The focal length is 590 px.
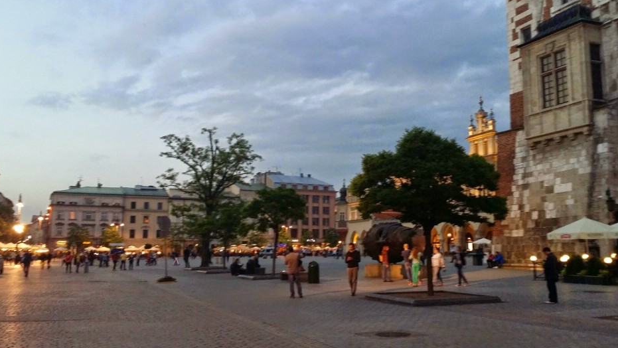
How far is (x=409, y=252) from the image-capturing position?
25.4 meters

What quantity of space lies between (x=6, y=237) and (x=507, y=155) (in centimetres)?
6303

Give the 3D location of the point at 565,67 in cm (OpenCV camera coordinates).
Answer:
(1248, -517, 2855)

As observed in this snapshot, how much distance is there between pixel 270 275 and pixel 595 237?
15142 millimetres

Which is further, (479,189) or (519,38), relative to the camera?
(519,38)

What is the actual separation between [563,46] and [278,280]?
58.6 ft

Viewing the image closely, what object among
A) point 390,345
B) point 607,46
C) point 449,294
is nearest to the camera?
point 390,345

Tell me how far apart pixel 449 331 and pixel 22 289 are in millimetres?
18079

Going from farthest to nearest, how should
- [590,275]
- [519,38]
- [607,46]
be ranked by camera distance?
[519,38] > [607,46] > [590,275]

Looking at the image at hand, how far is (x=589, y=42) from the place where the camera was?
90.2ft

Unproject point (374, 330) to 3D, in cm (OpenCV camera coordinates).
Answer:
(128, 305, 1154)

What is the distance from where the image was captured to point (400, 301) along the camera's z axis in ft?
53.9

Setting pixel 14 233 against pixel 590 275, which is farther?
pixel 14 233

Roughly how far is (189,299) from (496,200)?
10372 mm

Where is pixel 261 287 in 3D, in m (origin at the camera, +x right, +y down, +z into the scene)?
(-1.92, 4.60, 24.08)

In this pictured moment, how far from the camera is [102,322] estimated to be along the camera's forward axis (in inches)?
508

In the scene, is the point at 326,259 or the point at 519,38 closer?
the point at 519,38

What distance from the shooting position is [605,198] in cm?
2624

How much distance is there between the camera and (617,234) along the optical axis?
22.3m

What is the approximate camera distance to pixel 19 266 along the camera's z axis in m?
54.2

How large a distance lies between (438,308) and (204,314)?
234 inches

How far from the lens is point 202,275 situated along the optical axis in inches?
1360

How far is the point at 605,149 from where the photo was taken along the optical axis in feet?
87.5
